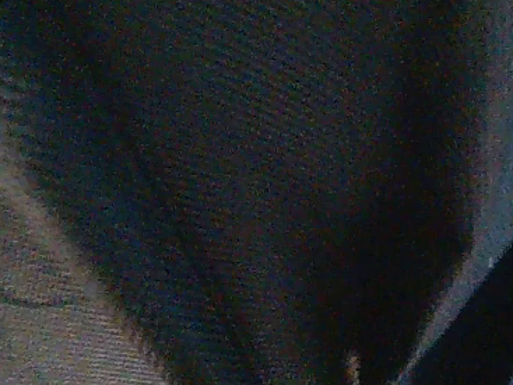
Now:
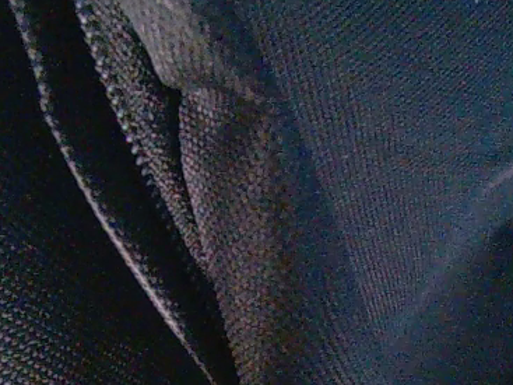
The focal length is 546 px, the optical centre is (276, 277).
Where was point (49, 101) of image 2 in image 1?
moved
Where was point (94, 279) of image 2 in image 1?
moved
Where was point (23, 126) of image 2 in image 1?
moved
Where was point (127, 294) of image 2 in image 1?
moved
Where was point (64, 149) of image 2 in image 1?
moved
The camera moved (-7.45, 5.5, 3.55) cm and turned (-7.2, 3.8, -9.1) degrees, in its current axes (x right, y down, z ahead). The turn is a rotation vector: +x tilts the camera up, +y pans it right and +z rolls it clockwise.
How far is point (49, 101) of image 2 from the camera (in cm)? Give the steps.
Same point in image 1: it moved, so can't triangulate
Depth ~ 6.8 cm
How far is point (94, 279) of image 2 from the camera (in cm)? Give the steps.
Same point in image 1: it moved, so can't triangulate
Depth ~ 8.0 cm
